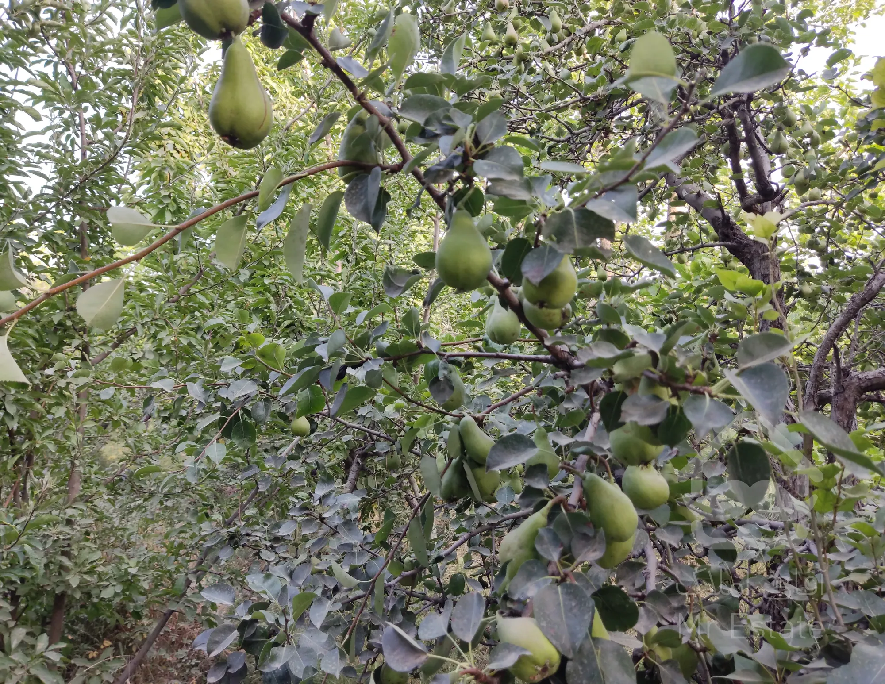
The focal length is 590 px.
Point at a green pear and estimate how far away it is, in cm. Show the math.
Position in the image: (240, 101)
Edges: (234, 38), (245, 148)
Span in pixels = √((245 - 234)² + (148 - 38)²) = 111 px
Real span ≈ 10.5 cm
Depth = focal length · real span / span in pixels = 590 · 10.5 / 111 = 55.8 cm
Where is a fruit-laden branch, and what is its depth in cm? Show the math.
Position in the image: (362, 102)
Edges: (286, 12), (443, 209)
Span in pixels = √((443 - 286)² + (209 - 12)²) = 252 px
Real span ≈ 23.9 cm
Depth = focal length · real span / span in pixels = 590 · 23.9 / 252 = 56.0 cm
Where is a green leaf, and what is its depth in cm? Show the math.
Position in the image: (751, 71)
Edges: (709, 91), (781, 56)
Span in pixels = √((781 - 709)² + (91 - 56)²) = 80 px
Real span ≈ 6.7 cm
Depth = focal length · real span / span in pixels = 590 · 6.7 / 80 = 49.4 cm
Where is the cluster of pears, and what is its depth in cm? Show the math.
Position in the image: (468, 463)
Edges: (463, 416), (477, 502)
Span in pixels = √((477 - 463)² + (502 - 416)²) = 87 px
Real span ≈ 11.4 cm
Depth = focal length · real span / span in pixels = 590 · 11.4 / 87 = 77.3 cm
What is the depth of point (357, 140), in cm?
60.8
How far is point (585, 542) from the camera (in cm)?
55.6
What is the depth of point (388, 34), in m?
0.628
